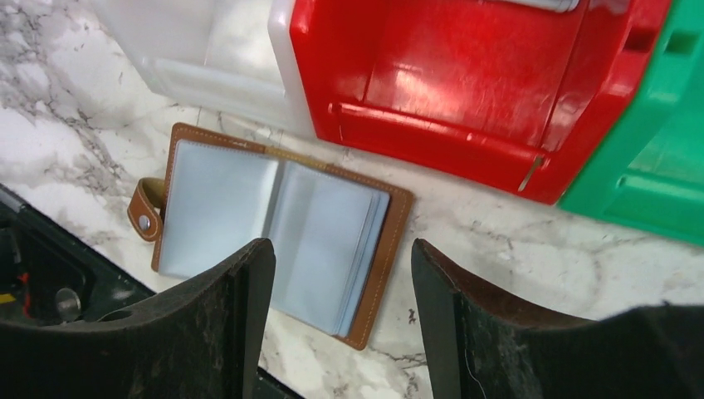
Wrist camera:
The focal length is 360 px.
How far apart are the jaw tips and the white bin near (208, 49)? About 186 mm
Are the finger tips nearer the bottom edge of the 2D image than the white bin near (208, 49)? Yes
